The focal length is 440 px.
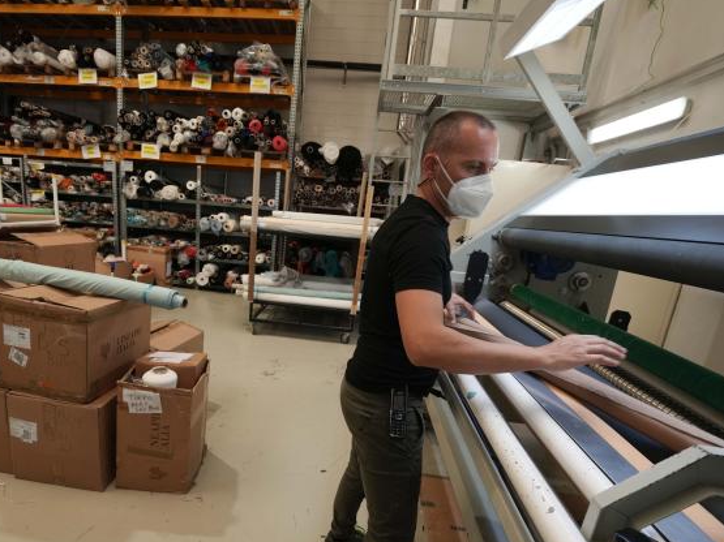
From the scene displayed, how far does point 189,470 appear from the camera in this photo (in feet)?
5.40

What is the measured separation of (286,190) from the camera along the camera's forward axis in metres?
4.66

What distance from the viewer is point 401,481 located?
1044 mm

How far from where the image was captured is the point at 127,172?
4.73 metres

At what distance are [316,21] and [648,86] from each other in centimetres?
350

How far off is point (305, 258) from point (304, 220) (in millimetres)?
908

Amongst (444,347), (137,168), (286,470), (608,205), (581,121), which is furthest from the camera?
(137,168)

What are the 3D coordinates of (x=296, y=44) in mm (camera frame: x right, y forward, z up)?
(-672, 4330, 2049)

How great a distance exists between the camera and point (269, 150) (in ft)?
14.5

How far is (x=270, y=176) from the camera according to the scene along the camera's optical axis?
514 centimetres

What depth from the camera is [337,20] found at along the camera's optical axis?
5327 mm

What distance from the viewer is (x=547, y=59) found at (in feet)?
14.7

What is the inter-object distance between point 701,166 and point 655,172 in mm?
200

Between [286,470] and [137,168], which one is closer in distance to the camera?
[286,470]

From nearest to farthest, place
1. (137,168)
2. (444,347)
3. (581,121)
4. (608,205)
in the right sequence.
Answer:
(444,347)
(608,205)
(581,121)
(137,168)

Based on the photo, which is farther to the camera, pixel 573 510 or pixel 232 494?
pixel 232 494

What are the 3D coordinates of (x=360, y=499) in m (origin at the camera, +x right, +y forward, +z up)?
(-0.02, 1.39, -0.76)

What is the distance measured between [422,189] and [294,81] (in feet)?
12.2

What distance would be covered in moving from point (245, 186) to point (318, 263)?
4.65 ft

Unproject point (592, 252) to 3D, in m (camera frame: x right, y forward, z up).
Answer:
(0.57, 1.26, 0.03)

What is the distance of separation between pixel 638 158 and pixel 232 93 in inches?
162

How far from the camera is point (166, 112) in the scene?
4734 millimetres

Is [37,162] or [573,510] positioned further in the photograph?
[37,162]
